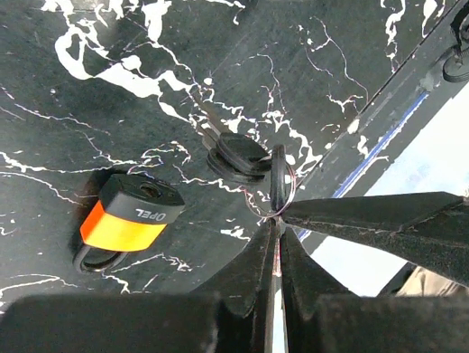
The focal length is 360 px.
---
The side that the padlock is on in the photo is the left.
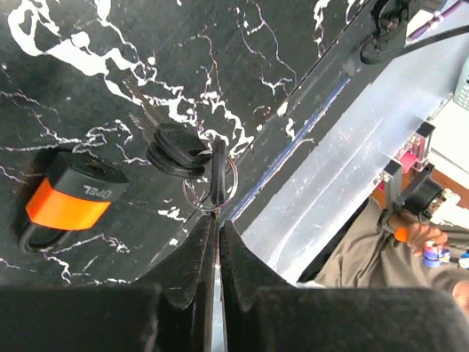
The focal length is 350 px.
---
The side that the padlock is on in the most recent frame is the left.
